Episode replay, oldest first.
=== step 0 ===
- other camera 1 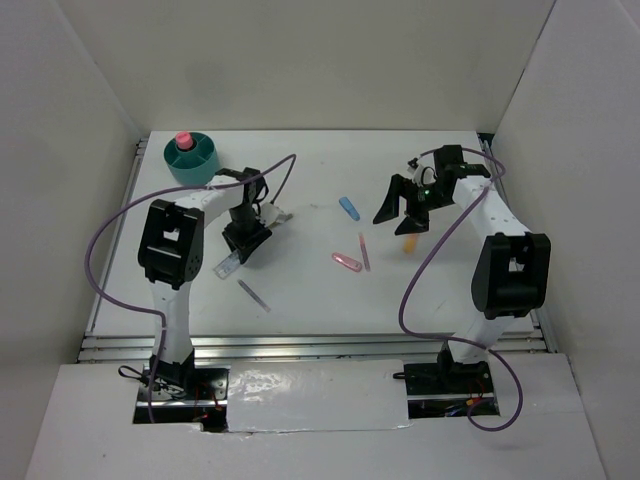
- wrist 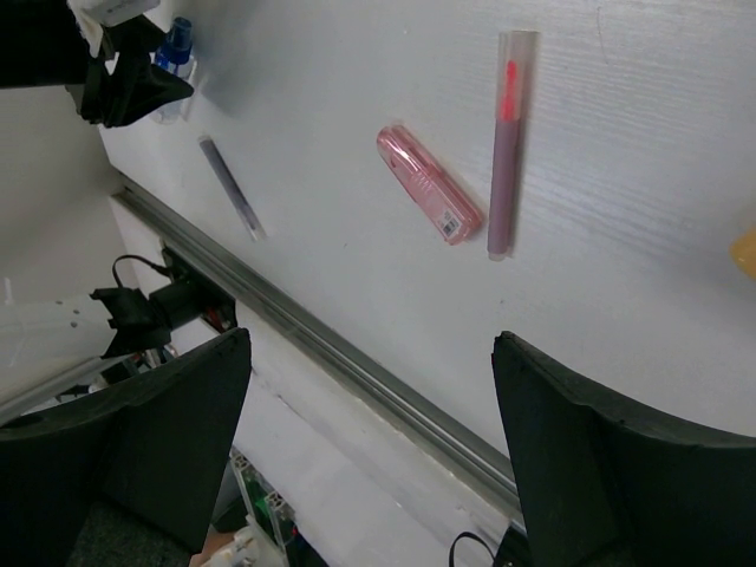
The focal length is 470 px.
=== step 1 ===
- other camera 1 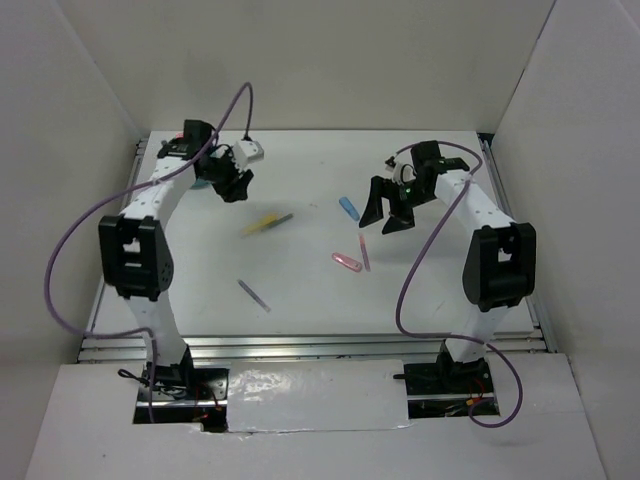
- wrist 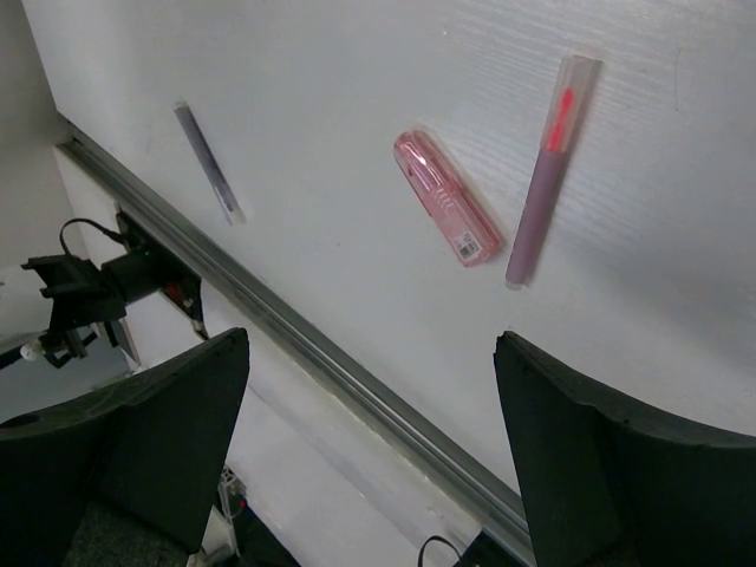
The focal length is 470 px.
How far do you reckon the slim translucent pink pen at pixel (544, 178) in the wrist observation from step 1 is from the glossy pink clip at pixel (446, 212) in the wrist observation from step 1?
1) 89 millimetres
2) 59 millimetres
2
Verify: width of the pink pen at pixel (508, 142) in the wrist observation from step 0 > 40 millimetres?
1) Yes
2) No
2
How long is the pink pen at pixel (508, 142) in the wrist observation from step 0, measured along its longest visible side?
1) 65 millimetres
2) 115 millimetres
2
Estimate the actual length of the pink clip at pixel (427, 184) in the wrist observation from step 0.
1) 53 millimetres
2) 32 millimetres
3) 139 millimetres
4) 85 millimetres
4
